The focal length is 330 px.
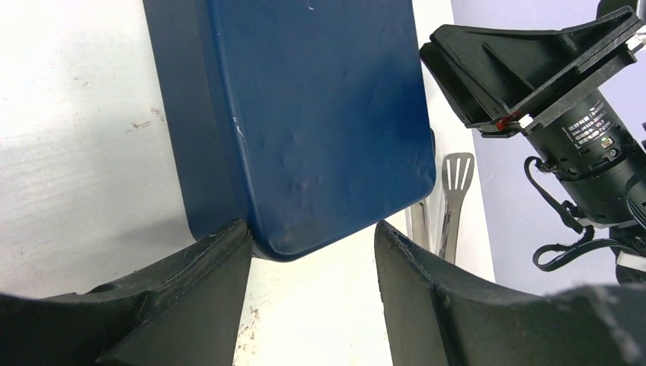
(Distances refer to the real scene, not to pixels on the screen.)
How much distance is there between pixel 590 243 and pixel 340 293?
213mm

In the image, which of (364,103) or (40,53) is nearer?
(40,53)

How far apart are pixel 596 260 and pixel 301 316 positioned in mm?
560

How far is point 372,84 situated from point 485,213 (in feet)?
1.725

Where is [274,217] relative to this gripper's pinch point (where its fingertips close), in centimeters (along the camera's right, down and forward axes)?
(-1.6, -0.3, 0.3)

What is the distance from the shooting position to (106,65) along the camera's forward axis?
0.163 metres

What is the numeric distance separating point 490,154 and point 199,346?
2.045 ft

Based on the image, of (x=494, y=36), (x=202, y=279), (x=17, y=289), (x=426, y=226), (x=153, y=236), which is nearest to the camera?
(x=202, y=279)

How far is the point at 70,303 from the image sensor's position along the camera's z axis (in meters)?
0.044

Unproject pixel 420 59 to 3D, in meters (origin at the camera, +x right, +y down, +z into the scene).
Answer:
(0.077, -0.100, 0.256)

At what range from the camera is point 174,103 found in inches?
6.82

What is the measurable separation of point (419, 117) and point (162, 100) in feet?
0.576

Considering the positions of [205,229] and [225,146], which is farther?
[205,229]

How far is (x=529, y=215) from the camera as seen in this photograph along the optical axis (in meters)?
0.591

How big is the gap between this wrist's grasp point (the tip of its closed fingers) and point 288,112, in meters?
0.058

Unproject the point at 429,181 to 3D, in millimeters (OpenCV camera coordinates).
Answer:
(83, -4, 252)

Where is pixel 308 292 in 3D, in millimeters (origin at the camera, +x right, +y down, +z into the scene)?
(-10, 83, 260)

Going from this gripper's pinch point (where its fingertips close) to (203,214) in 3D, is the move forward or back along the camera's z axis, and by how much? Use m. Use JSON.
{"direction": "forward", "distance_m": 0.026}

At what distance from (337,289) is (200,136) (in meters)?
0.184

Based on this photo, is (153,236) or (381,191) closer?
(153,236)

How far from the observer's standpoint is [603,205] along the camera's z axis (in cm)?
25.1

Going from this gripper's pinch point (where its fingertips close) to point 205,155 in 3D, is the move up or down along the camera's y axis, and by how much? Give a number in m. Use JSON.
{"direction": "up", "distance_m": 0.033}

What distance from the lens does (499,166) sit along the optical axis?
1.960 feet

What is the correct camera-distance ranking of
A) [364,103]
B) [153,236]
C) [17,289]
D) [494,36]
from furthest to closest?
[494,36] > [364,103] > [153,236] > [17,289]

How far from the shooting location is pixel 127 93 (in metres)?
0.170

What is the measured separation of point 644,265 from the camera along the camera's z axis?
0.238 meters

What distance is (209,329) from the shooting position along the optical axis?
0.311 feet
